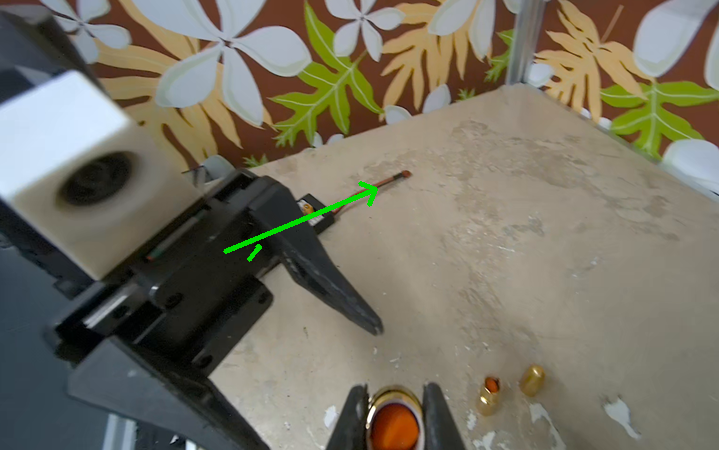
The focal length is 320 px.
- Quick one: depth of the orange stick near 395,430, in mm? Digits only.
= 81
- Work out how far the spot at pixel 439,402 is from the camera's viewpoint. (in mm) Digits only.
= 83
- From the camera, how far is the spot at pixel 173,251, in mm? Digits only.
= 147
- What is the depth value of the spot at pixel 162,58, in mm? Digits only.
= 519
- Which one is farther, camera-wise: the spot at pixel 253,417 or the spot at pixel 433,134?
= spot at pixel 433,134
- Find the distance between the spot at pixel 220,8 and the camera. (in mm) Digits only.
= 500
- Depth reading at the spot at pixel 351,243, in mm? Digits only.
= 466
